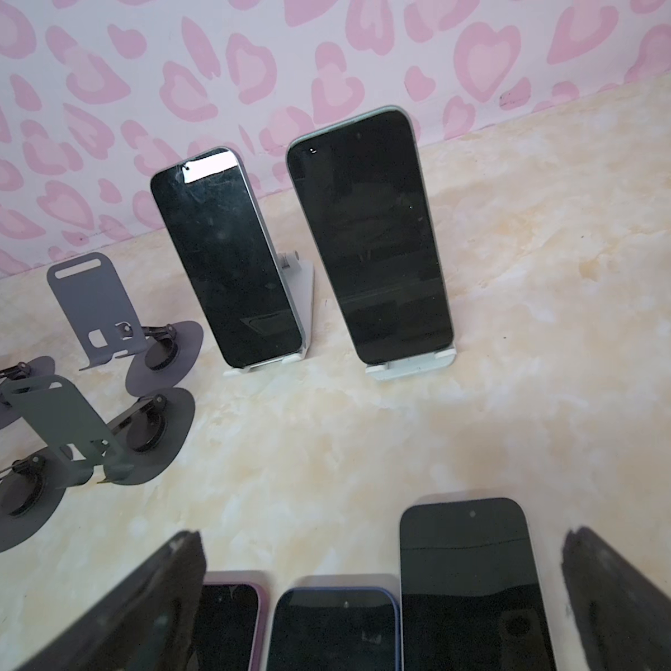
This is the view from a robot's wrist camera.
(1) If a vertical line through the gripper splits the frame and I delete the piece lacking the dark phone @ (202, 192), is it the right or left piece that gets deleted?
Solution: Right.
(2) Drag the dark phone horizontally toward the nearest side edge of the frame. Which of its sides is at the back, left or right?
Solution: Right.
